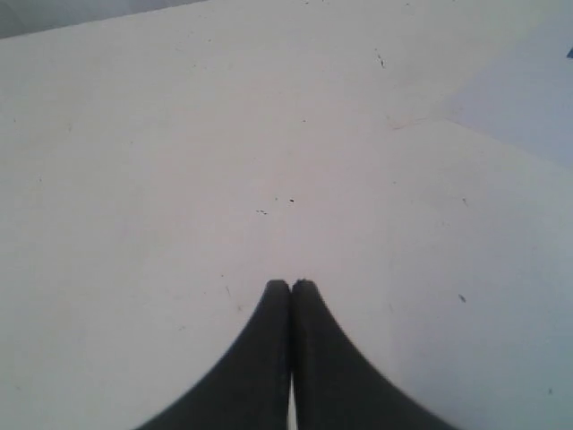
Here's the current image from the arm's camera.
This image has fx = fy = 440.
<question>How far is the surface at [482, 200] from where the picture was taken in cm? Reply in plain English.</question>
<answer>I'd estimate 29.9 centimetres.</answer>
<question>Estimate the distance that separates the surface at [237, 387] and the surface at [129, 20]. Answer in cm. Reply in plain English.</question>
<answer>It's about 64.1 centimetres.</answer>
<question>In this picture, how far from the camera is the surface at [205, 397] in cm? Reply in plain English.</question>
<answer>Depth: 6.7 centimetres.</answer>
